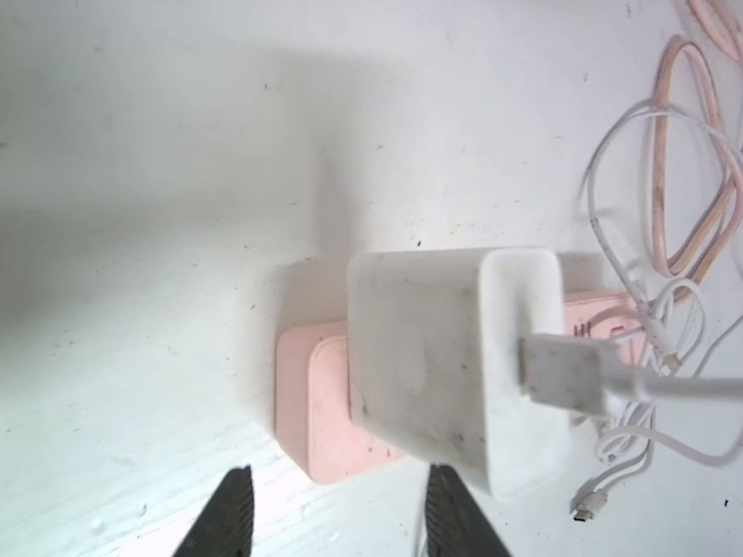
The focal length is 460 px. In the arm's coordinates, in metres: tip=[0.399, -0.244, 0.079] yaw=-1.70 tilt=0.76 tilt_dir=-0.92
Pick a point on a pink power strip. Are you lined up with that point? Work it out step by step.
Pink power strip: pixel (306, 401)
Where the gripper would land, going straight down: (226, 399)
Offset right in the image: about 0.016 m
Offset up in the image: about 0.003 m
Image right, in the arm's axes = (cos(yaw), sin(yaw)) = (cos(-1.70), sin(-1.70)) = (-0.129, -0.992)
Image up, in the arm's axes = (-sin(yaw), cos(yaw)) = (0.992, -0.129)
Move = offset right * image right + offset up * image up = 0.016 * (-0.129, -0.992) + 0.003 * (0.992, -0.129) = (0.001, -0.016) m
Target = tip + move = (0.399, -0.244) + (0.001, -0.016) = (0.400, -0.260) m
Length of the move = sqrt(0.001^2 + (-0.016)^2) = 0.016 m
Lined up (within 0.02 m)? 0.016 < 0.02, so yes
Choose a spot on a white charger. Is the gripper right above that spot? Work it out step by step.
White charger: pixel (433, 367)
Where the gripper would land, going straight down: (226, 399)
Offset right in the image: about 0.027 m
Offset up in the image: about 0.021 m
Image right, in the arm's axes = (cos(yaw), sin(yaw)) = (cos(-1.70), sin(-1.70)) = (-0.129, -0.992)
Image up, in the arm's axes = (-sin(yaw), cos(yaw)) = (0.992, -0.129)
Move = offset right * image right + offset up * image up = 0.027 * (-0.129, -0.992) + 0.021 * (0.992, -0.129) = (0.017, -0.029) m
Target = tip + move = (0.399, -0.244) + (0.017, -0.029) = (0.416, -0.273) m
Length of the move = sqrt(0.017^2 + (-0.029)^2) = 0.034 m
Lined up (within 0.02 m)? 0.034 >= 0.02, so no
